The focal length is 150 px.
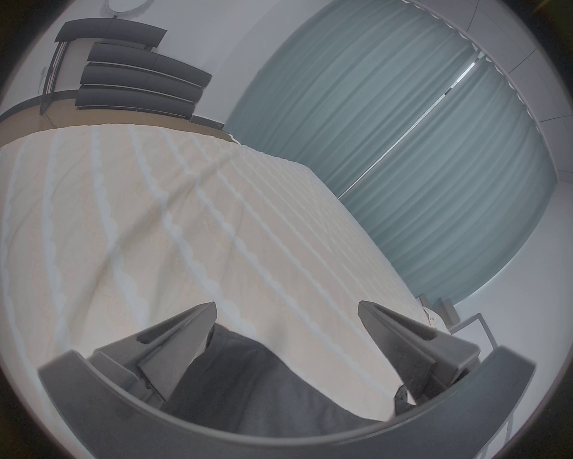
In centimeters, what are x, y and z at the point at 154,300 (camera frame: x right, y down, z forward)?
(-11.7, 6.4, 10.4)

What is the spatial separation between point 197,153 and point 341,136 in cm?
128.5

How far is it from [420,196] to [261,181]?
1.334m

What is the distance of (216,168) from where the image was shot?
0.991 ft

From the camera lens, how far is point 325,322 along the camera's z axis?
0.226 metres

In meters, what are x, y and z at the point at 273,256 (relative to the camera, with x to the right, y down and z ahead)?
(-0.020, 0.045, 0.251)

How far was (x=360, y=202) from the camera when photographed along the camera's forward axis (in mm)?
1262

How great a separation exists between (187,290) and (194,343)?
0.275 ft

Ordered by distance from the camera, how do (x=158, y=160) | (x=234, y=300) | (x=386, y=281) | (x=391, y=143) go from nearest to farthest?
1. (x=234, y=300)
2. (x=158, y=160)
3. (x=386, y=281)
4. (x=391, y=143)

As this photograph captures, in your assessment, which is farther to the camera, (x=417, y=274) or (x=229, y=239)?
(x=417, y=274)

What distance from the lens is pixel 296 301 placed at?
219 mm

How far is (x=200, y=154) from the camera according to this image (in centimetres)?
29.3

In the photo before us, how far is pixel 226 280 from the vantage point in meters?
0.171

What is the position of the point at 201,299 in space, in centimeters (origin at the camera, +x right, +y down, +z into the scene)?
(-8.5, 7.2, 13.7)

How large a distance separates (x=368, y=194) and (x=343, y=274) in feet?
3.591

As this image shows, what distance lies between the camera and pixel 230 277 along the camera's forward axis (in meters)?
0.177

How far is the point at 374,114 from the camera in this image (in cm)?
99.4

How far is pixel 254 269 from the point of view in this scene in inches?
8.22

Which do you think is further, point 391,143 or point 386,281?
point 391,143

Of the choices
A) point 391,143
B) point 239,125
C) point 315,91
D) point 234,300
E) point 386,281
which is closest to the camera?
point 234,300

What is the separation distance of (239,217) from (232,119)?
199.1cm

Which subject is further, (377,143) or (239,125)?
(239,125)

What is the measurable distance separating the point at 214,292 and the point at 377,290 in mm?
527
